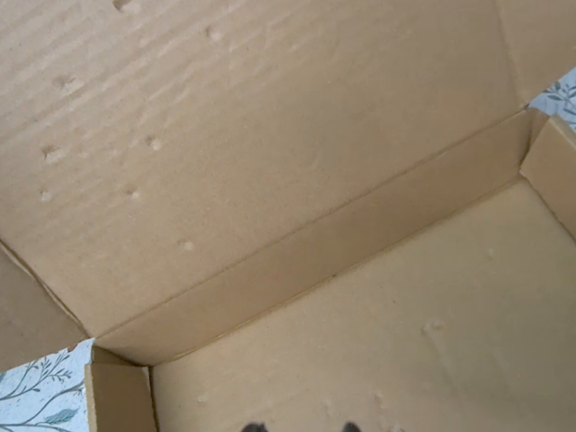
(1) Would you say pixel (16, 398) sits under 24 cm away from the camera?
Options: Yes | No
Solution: No
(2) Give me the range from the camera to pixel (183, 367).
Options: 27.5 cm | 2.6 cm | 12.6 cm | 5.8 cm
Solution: 27.5 cm
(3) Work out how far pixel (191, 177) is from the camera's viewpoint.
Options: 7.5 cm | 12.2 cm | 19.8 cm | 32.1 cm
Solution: 19.8 cm
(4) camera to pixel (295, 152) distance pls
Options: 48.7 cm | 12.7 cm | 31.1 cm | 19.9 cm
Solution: 19.9 cm
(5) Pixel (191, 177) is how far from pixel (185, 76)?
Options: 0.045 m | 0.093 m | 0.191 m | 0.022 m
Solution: 0.045 m
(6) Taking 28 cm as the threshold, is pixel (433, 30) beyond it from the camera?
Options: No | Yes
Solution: No
